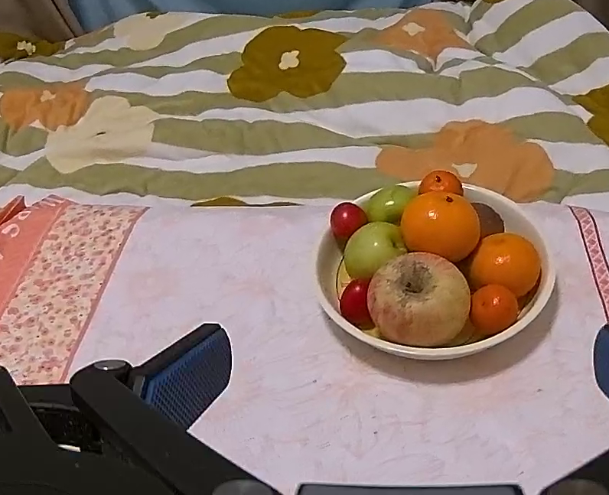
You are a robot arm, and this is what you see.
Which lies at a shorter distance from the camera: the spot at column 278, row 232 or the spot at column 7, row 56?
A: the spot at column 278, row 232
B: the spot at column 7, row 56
A
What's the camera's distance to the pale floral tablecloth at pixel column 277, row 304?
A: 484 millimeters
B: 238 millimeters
A
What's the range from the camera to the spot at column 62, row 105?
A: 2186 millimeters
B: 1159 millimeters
B
